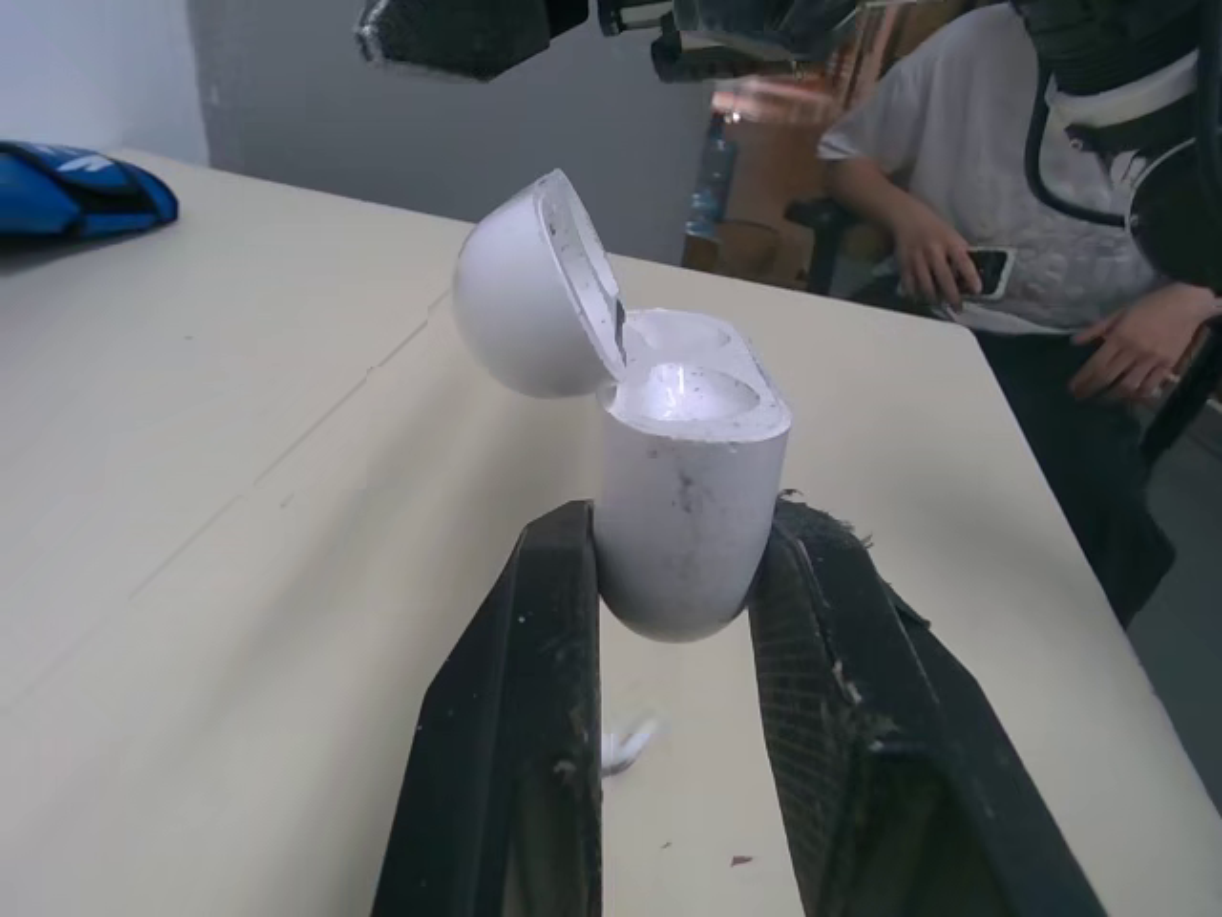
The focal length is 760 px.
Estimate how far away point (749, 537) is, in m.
0.077
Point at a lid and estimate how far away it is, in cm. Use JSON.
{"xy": [537, 291], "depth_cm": 8.1}
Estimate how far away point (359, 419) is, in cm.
36.5
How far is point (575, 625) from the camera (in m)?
0.069
